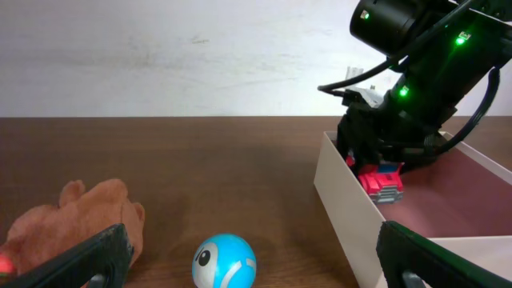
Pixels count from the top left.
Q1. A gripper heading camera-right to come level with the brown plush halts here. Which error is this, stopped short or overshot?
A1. overshot

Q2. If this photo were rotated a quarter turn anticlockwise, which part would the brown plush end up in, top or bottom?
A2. bottom

